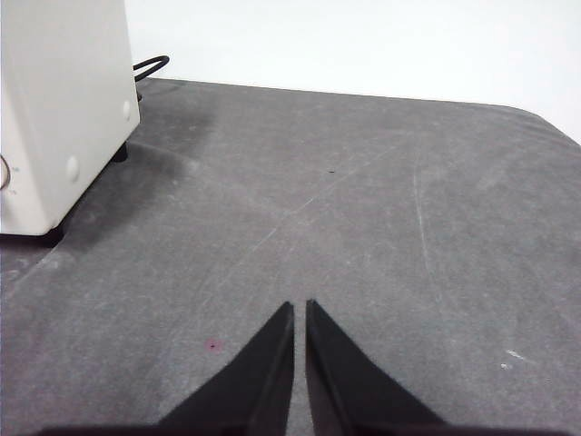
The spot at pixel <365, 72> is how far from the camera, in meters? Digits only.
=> 0.648
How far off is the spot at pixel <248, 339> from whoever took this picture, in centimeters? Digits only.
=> 25.0
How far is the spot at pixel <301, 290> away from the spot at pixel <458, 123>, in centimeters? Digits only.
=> 44.0
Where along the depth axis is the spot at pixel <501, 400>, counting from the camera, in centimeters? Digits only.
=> 23.2
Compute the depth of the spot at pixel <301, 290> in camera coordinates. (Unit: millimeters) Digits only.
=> 289
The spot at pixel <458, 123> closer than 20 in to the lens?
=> No.
